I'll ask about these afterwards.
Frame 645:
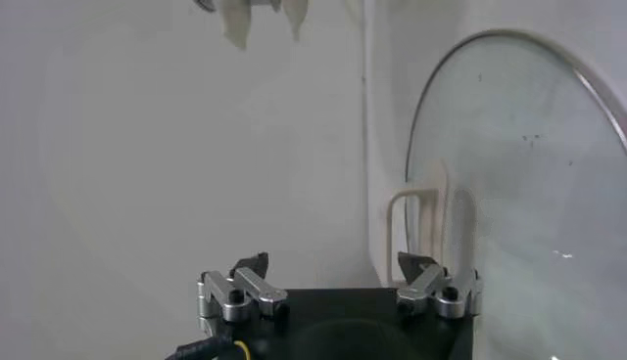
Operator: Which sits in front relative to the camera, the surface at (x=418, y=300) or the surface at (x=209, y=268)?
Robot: the surface at (x=418, y=300)
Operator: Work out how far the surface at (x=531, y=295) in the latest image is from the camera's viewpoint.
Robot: 18.7 cm
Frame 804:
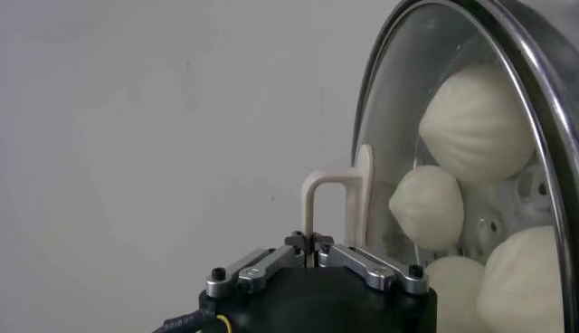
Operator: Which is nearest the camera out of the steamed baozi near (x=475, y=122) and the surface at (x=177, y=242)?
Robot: the steamed baozi near (x=475, y=122)
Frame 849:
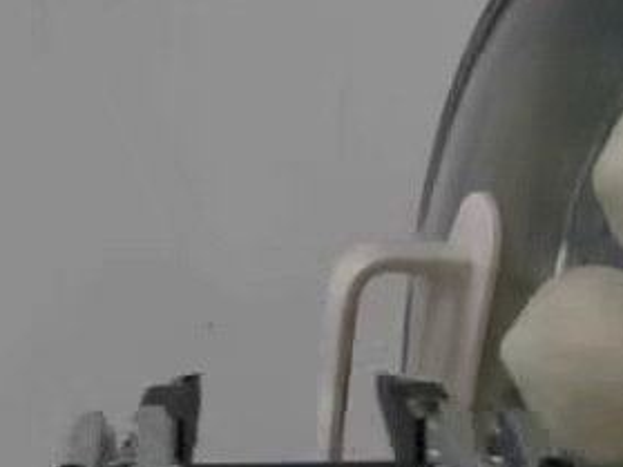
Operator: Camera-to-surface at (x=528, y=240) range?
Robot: 34.2 cm
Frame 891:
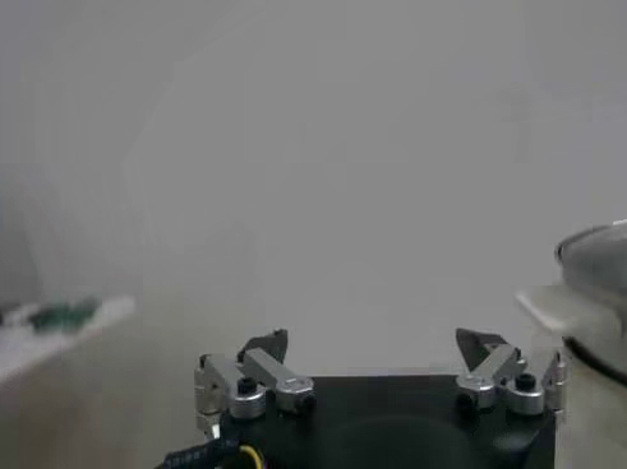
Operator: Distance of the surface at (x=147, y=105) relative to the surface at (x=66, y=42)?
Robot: 15.5 cm
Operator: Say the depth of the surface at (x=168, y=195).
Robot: 67.0 cm
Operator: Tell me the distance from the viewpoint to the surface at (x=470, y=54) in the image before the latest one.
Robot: 30.3 cm
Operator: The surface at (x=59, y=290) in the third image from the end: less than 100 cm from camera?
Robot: yes
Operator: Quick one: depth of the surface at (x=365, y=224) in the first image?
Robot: 68.2 cm
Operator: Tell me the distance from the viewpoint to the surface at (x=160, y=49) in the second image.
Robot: 48.4 cm
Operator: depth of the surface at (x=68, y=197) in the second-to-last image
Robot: 51.6 cm
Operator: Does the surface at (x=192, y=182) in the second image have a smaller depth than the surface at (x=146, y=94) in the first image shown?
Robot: yes
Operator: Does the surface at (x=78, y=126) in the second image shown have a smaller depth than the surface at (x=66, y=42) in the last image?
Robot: yes
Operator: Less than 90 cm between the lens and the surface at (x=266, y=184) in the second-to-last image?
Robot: yes
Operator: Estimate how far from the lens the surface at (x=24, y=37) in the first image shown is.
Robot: 58.2 cm
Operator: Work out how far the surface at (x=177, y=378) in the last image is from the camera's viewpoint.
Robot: 70.5 cm
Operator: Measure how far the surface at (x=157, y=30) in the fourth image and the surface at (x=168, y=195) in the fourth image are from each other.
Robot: 24.5 cm
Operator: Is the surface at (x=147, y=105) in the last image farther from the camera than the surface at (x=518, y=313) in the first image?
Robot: yes
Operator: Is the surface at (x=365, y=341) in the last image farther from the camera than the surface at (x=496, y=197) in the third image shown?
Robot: yes
